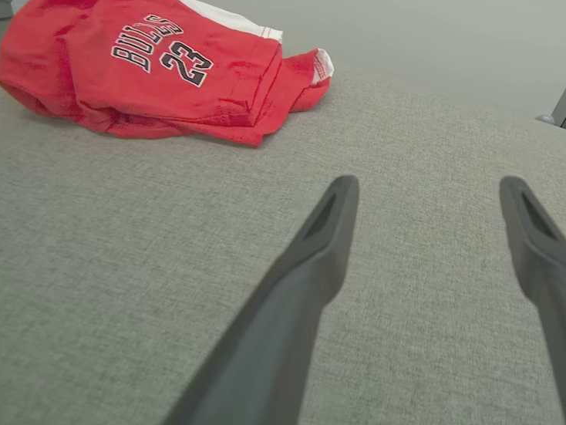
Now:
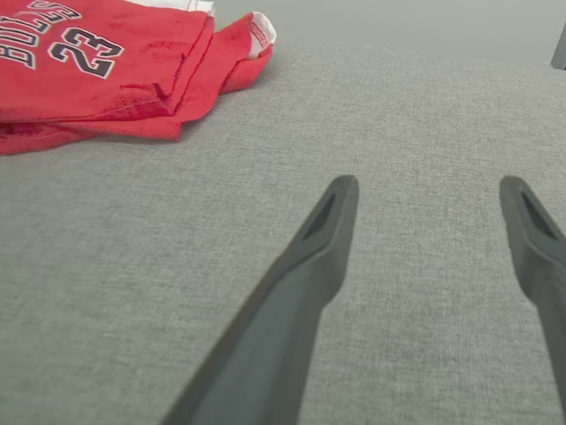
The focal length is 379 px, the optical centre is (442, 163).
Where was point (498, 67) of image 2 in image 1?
[506, 119]
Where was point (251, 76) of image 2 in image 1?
[313, 102]
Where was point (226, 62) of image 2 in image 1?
[294, 87]
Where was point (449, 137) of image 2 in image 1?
[462, 175]
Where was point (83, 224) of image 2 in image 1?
[190, 203]
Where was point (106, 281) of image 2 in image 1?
[211, 247]
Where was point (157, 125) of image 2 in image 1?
[244, 133]
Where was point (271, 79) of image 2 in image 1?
[325, 105]
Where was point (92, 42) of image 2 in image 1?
[190, 54]
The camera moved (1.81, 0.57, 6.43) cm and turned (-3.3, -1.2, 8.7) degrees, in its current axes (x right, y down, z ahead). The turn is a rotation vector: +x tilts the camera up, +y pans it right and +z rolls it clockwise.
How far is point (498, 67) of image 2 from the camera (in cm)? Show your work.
Same point in image 1: (506, 119)
Lens distortion: small
Without the rotation = (506, 119) rotated by (3.3, 1.2, -8.7) degrees = (506, 87)
Disparity in y = 87 − 67 = 20 px
Pixels from centre = 87 − 163 = -76 px
Depth = (focal length × move down − pixels from centre × move ahead) / disparity = (379 × 0.57 − (-76) × 6.43) / 20 = (216.03 − (-488.68)) / 20 = 704.71 / 20 = 35.2 cm
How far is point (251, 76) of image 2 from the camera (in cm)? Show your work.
Same point in image 1: (313, 102)
Lens distortion: small
Without the rotation = (313, 102) rotated by (3.3, 1.2, -8.7) degrees = (311, 100)
Disparity in x = 311 − 251 = 60 px
Pixels from centre = 311 − 442 = -131 px
Depth = (focal length × move right − pixels from centre × move ahead) / disparity = (379 × 1.81 − (-131) × 6.43) / 60 = (685.99 − (-842.33)) / 60 = 1528.32 / 60 = 25.5 cm
